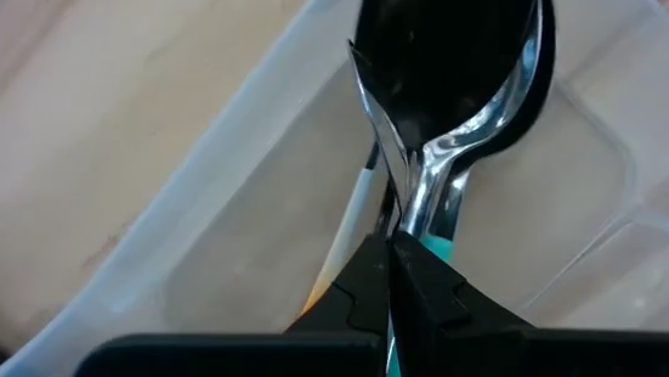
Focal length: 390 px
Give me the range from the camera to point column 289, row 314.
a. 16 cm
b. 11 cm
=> a
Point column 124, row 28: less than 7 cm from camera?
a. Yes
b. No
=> b
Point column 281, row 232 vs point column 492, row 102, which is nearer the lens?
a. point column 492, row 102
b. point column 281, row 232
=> a
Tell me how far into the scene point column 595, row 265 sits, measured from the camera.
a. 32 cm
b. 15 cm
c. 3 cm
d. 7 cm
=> b
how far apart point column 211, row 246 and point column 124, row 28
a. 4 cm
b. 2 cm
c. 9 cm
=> c
